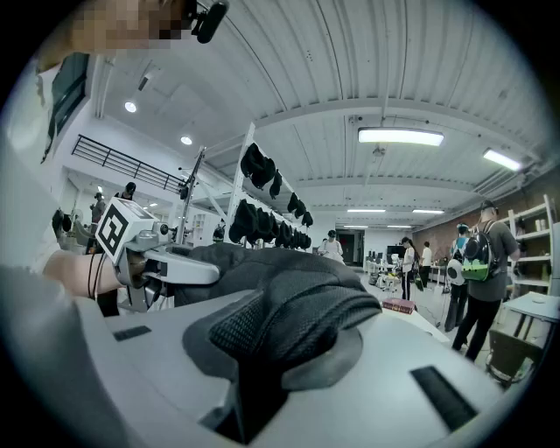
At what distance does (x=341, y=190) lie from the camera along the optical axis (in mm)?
3470

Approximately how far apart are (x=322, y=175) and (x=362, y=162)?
96.3cm

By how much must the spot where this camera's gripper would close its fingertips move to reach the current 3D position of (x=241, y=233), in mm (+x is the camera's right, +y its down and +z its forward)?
(-190, -7, 588)

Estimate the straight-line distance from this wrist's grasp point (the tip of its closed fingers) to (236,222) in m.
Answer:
0.604

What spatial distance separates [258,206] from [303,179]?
266.5 centimetres

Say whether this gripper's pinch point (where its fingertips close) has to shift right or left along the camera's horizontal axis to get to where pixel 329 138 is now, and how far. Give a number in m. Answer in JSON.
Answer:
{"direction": "right", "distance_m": 0.824}

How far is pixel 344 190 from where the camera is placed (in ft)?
11.336

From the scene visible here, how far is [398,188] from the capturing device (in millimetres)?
2715

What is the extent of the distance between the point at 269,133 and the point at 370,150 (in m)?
1.756

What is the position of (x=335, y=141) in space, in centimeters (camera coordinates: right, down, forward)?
(93.3, -136.7, 185.3)

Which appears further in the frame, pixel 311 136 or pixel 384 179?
pixel 384 179

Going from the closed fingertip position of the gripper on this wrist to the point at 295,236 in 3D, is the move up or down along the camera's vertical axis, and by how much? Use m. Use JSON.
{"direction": "down", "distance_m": 0.102}

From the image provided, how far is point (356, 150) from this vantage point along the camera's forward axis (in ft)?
6.349

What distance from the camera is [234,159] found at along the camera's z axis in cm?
104.5

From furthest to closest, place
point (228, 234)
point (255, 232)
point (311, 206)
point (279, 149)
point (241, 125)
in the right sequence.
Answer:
point (311, 206), point (279, 149), point (241, 125), point (255, 232), point (228, 234)

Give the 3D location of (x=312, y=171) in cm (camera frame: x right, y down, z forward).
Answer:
(77.6, -121.8, 281.9)

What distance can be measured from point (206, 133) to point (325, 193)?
3.429m

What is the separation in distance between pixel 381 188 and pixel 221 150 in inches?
149.92

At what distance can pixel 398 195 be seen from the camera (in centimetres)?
303.5

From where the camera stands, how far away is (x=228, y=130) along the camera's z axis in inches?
72.66

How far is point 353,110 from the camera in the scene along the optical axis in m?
1.081

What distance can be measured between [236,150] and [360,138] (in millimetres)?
1481

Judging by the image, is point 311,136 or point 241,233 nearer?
point 241,233

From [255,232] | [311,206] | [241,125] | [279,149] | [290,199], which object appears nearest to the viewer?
[255,232]

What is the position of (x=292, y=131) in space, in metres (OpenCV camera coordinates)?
(0.220, -1.452, 1.803)

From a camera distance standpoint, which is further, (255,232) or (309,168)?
(309,168)

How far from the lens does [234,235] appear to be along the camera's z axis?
68.3 cm
